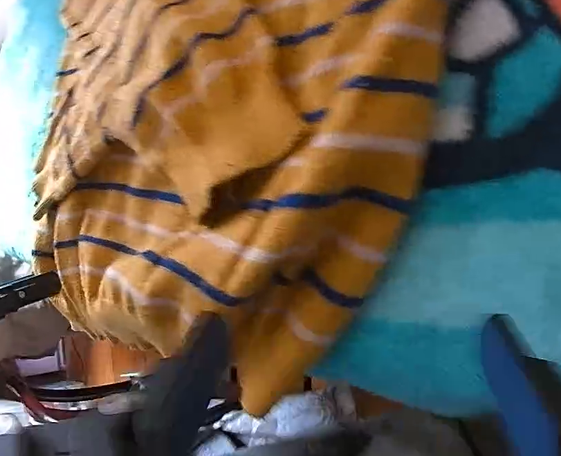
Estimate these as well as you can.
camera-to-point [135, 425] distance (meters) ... 0.075
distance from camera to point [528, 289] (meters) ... 0.133
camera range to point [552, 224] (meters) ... 0.127
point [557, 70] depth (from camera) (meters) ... 0.121
